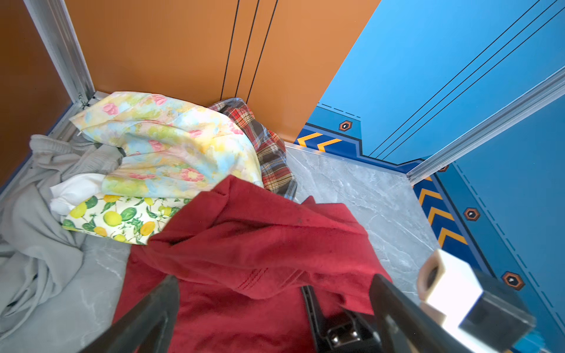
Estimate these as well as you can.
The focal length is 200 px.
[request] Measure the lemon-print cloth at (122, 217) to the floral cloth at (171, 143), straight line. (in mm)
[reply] 172 millimetres.
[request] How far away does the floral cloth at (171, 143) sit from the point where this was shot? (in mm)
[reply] 426 millimetres.
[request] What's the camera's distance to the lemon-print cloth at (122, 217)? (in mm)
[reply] 305 millimetres.
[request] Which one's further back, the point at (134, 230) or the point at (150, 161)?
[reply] The point at (150, 161).
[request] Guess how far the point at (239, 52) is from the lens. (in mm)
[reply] 477 millimetres.
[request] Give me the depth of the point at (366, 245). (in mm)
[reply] 172 millimetres.
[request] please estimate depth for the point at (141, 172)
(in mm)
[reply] 347 millimetres.
